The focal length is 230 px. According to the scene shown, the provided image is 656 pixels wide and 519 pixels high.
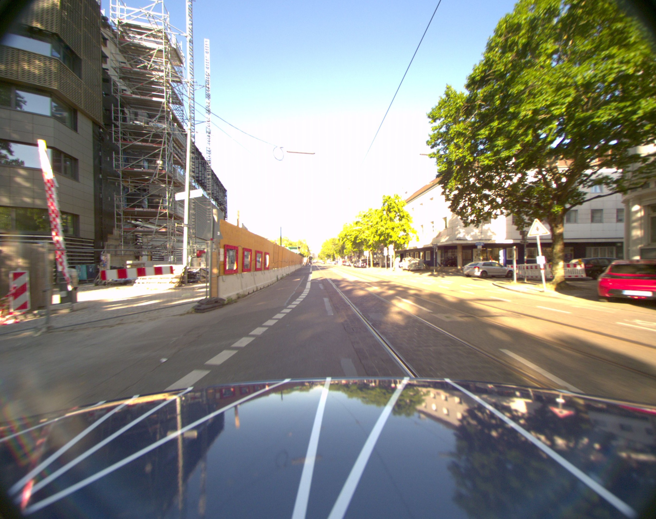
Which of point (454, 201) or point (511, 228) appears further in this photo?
point (511, 228)

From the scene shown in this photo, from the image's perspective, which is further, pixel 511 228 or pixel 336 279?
pixel 511 228

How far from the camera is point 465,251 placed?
28206mm

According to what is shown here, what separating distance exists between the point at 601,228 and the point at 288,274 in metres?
34.1

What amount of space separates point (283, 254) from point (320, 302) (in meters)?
13.6

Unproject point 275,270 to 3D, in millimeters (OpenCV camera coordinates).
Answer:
(-4329, 713, 18724)

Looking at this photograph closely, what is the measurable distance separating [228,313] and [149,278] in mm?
2359

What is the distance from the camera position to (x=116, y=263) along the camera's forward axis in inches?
709

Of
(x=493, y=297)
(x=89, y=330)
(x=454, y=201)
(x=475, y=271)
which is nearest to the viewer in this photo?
(x=89, y=330)

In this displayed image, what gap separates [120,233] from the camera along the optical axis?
18.5 metres

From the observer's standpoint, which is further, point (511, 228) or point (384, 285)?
point (511, 228)

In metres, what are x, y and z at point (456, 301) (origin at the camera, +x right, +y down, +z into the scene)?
(5.24, 1.64, 9.50)

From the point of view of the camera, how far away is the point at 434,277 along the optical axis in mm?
22360

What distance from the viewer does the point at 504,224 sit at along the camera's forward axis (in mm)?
25358

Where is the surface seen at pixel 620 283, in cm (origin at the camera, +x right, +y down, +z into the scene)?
(950, 71, 752)

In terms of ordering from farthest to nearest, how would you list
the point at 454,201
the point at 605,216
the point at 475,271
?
the point at 605,216 → the point at 475,271 → the point at 454,201

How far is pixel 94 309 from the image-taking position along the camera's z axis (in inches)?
318

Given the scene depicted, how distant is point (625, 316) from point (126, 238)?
1043 inches

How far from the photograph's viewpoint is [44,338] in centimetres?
502

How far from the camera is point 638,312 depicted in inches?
293

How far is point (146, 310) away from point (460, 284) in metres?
17.6

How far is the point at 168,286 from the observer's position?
12.7m

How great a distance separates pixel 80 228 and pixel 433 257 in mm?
34314
